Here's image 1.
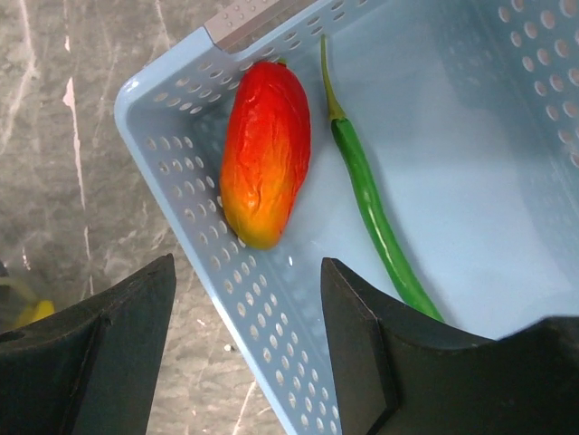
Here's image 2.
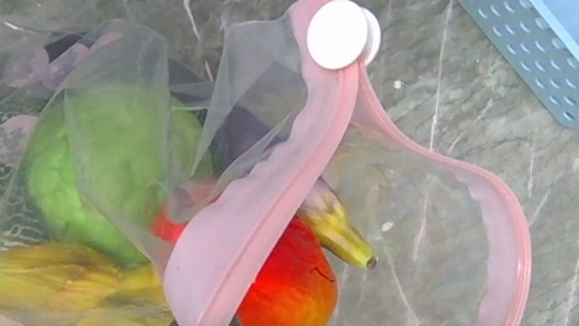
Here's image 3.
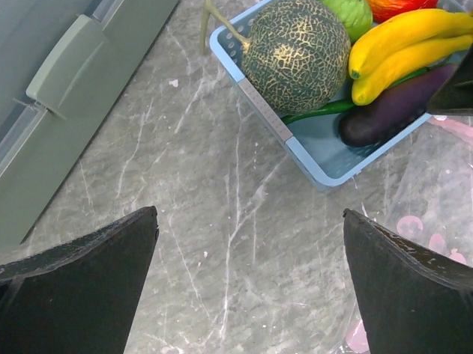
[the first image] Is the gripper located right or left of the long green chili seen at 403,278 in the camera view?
left
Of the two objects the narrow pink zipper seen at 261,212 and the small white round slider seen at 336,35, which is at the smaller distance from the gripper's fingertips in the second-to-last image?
narrow pink zipper
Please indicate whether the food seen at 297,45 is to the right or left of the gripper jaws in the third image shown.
right
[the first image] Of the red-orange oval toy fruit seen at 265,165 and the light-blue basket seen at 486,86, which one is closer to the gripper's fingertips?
red-orange oval toy fruit
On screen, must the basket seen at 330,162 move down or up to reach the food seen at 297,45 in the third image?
up
